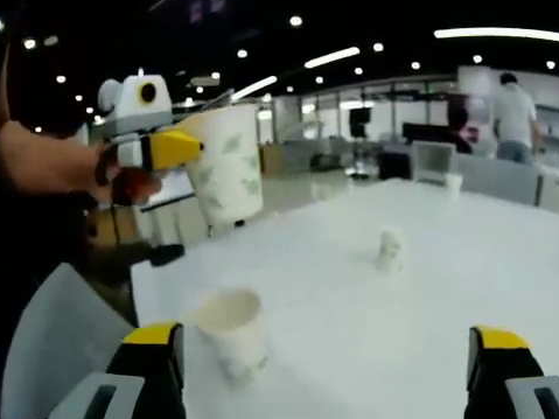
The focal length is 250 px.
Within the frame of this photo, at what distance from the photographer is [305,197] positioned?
13.067 feet

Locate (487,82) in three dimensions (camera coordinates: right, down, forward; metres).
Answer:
(3.798, -2.562, 2.982)

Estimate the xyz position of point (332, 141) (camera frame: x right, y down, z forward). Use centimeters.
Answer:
(122.2, -163.4, 567.6)

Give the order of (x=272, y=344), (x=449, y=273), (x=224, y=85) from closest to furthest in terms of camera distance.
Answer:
(x=272, y=344)
(x=449, y=273)
(x=224, y=85)

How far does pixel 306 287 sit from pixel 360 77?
19.954ft

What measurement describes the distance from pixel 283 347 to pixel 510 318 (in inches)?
13.42

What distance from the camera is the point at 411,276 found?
386 millimetres

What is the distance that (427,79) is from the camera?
428.9 centimetres

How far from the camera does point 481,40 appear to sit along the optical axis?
2385mm

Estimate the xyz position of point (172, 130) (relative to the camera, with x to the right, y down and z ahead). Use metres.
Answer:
(-0.086, -0.062, 0.175)

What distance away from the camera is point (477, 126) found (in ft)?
6.85

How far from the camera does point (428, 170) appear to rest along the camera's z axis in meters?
2.01

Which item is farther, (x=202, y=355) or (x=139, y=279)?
(x=139, y=279)

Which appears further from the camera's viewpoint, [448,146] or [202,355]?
[448,146]

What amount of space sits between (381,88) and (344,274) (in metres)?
5.91

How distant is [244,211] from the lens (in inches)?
7.46

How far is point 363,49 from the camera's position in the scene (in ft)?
11.86

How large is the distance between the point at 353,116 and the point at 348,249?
183.53 inches

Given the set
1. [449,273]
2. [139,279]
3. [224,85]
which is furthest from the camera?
[224,85]

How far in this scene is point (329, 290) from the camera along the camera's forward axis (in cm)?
39.3

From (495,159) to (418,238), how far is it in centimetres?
69.8

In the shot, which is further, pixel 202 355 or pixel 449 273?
pixel 449 273

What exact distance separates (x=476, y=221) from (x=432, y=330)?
50.6cm
